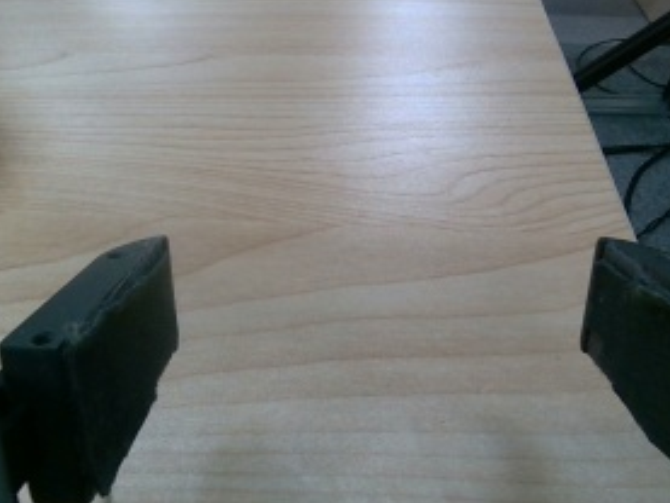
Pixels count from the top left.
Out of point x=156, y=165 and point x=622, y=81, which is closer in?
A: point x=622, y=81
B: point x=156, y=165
B
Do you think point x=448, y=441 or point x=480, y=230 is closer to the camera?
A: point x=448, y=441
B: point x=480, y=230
A
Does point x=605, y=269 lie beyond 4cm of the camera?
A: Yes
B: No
A
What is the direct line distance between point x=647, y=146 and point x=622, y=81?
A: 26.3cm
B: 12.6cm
A
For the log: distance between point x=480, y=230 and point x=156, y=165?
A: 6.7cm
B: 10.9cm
B
